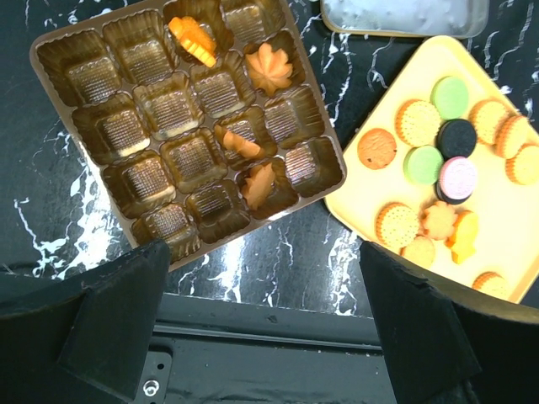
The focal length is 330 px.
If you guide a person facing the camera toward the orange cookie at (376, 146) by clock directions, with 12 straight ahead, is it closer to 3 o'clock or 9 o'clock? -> 9 o'clock
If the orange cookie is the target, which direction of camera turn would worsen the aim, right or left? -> Left
